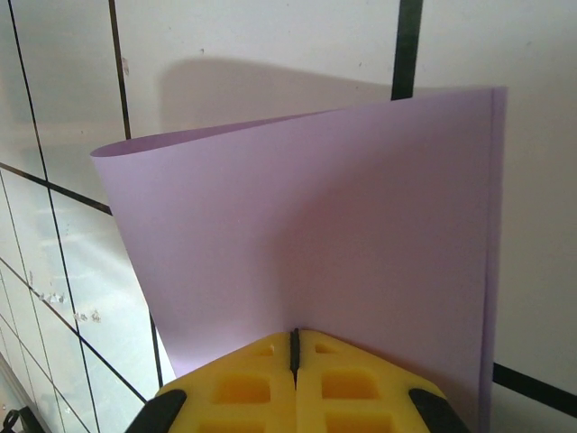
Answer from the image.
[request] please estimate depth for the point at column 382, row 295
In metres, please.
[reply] I'd say 0.074 metres.
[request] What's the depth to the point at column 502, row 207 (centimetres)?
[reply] Roughly 5.6 centimetres from the viewpoint.
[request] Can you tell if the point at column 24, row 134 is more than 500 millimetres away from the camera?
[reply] no
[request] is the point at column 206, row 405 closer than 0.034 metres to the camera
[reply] no
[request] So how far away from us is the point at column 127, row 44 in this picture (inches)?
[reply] 4.4 inches.
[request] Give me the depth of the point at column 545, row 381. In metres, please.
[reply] Around 0.058 metres.
